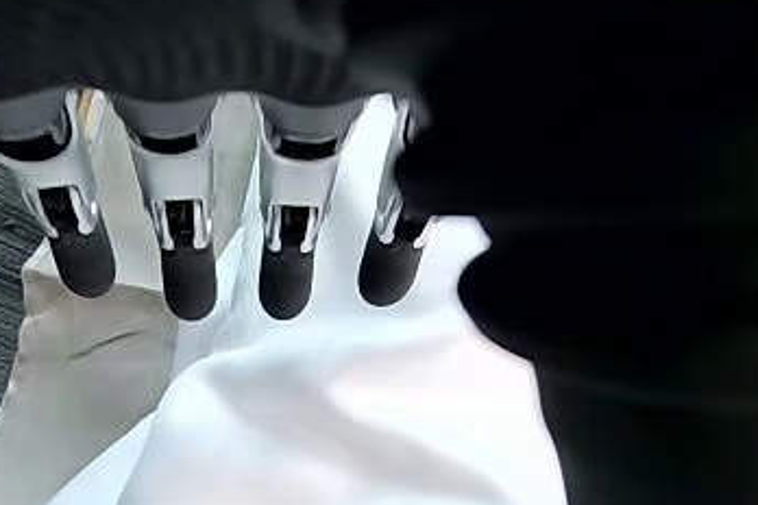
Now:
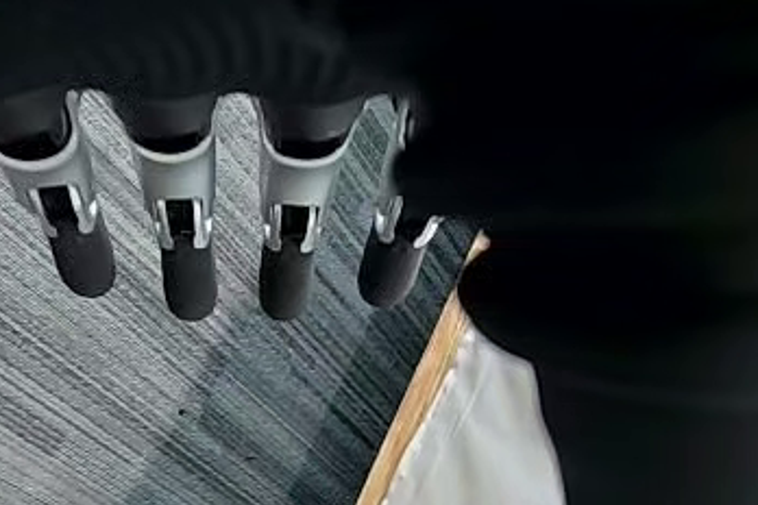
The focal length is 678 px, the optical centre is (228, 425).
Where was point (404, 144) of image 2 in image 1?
on the gripper
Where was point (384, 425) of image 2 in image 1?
hidden
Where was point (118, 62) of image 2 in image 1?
on the gripper
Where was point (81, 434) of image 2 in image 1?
out of view
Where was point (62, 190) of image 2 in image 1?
on the gripper
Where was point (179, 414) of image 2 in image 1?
out of view
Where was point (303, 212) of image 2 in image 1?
on the gripper
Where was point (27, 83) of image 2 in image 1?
on the gripper
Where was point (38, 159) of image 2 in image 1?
on the gripper
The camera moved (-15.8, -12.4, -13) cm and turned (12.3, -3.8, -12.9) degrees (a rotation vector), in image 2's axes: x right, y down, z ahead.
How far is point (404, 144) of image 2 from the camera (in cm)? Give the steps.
In image 1: it moves with the camera, so can't triangulate
Depth ~ 6.3 cm
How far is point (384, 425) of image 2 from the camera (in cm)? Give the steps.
In image 1: hidden, so can't triangulate
Depth ~ 96.3 cm
